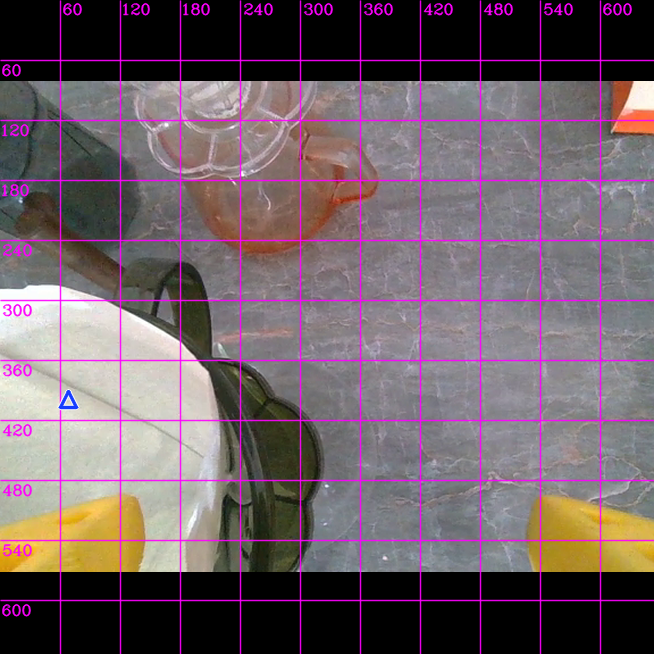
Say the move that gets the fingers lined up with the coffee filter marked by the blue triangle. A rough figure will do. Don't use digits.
seven centimetres to the left, one centimetre up
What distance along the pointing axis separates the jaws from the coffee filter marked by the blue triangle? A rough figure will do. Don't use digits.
three centimetres
